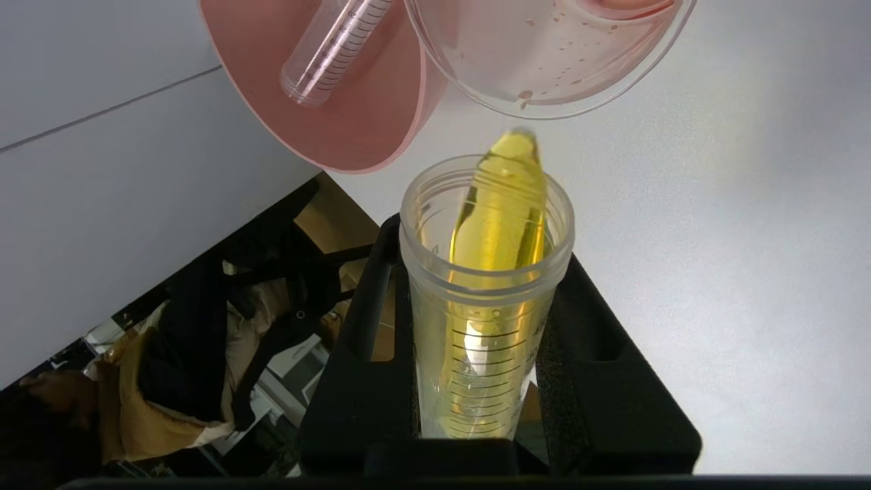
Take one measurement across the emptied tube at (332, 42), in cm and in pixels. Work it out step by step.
True size: about 2.9 cm
Endpoints: (308, 25), (354, 58)
Size in pixels = sqrt((354 - 308)^2 + (58 - 25)^2) = 57 px
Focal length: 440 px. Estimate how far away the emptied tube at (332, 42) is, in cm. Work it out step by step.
Distance = focal length * true size / size in pixels = 440 * 2.9 / 57 = 22.4 cm
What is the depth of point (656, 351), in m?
0.295
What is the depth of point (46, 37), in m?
0.265
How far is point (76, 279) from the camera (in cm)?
48.4
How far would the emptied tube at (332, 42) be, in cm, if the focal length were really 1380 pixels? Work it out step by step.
Distance = focal length * true size / size in pixels = 1380 * 2.9 / 57 = 70.2 cm
